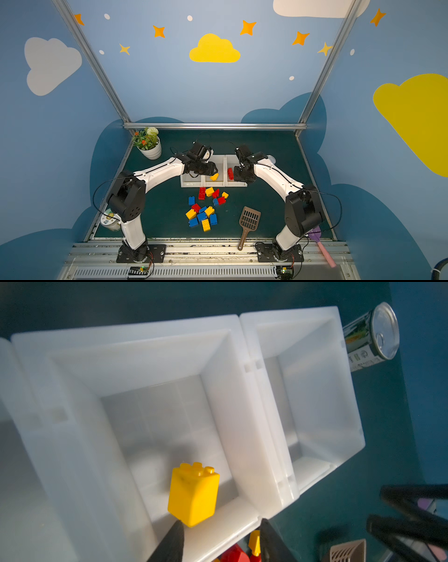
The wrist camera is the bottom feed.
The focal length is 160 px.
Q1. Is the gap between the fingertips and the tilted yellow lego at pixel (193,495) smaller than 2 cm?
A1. No

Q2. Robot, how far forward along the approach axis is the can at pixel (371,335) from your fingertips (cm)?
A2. 19.0

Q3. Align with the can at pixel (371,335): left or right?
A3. right

